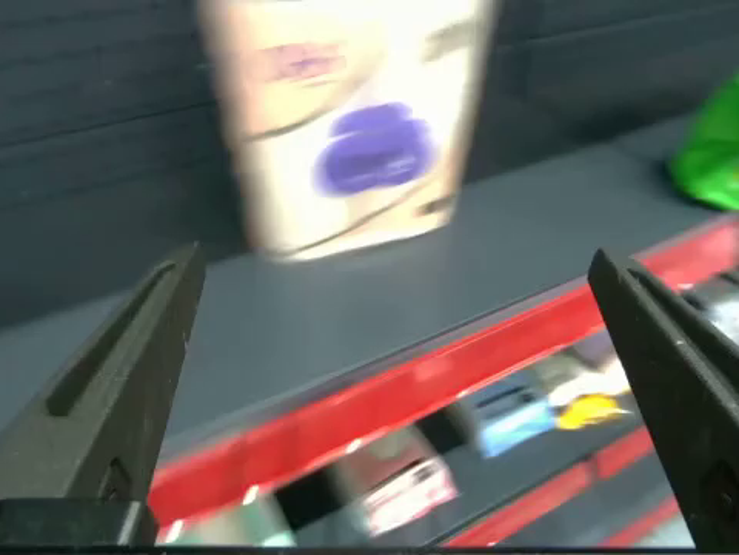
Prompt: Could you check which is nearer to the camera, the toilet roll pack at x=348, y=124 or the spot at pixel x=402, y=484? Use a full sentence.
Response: Between the toilet roll pack at x=348, y=124 and the spot at pixel x=402, y=484, the one more in the foreground is the toilet roll pack at x=348, y=124.

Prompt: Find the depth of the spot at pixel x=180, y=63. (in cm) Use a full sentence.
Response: From the viewpoint of this photo, the spot at pixel x=180, y=63 is 44.0 centimeters away.

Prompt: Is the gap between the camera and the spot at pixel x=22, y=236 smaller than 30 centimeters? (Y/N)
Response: N

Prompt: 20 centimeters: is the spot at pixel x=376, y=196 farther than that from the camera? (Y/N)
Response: Y

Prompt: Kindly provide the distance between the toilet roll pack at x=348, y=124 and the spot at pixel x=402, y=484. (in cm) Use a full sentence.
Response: Taking depth into account, the toilet roll pack at x=348, y=124 and the spot at pixel x=402, y=484 are 49.7 centimeters apart.

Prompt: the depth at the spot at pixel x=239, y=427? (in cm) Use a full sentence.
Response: The spot at pixel x=239, y=427 lies at roughly 29.9 centimeters from the camera.

